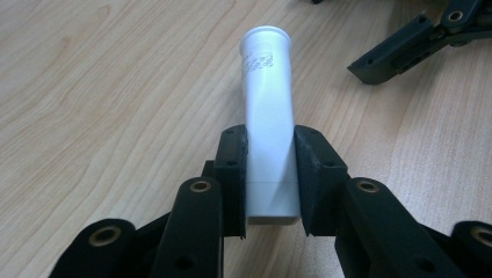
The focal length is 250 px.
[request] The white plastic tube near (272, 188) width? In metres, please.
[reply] 0.017m
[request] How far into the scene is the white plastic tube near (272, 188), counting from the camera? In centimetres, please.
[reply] 8.4cm
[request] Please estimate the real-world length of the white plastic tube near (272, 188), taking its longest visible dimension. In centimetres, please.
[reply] 7.8cm
